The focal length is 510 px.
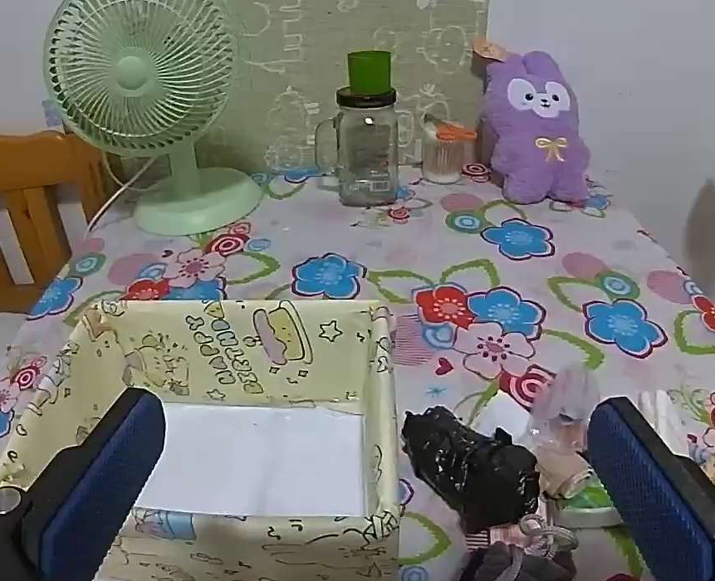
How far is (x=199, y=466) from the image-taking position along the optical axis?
0.316 m

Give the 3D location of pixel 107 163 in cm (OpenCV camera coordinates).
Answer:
(-37.8, -18.5, 68.7)

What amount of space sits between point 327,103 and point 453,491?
0.577 meters

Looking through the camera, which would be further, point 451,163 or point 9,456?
point 451,163

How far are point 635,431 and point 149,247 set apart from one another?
0.573 m

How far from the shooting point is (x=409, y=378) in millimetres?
393

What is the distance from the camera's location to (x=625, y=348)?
400 mm

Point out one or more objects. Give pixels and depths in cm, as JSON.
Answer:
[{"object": "tabletop", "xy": [535, 282], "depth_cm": 48.5}, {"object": "box", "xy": [236, 548], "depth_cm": 19.7}]

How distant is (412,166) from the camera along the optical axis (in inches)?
29.14

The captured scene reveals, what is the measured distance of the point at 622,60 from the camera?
2.176 feet

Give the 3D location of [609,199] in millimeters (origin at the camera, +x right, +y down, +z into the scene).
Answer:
(348, -121, 638)

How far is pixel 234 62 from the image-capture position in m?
0.480

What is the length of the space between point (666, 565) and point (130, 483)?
0.344ft

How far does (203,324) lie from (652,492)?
0.282m

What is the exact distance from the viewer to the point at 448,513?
0.958ft

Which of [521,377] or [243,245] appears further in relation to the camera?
[243,245]

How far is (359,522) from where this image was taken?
189 millimetres

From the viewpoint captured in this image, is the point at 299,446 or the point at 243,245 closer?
the point at 299,446
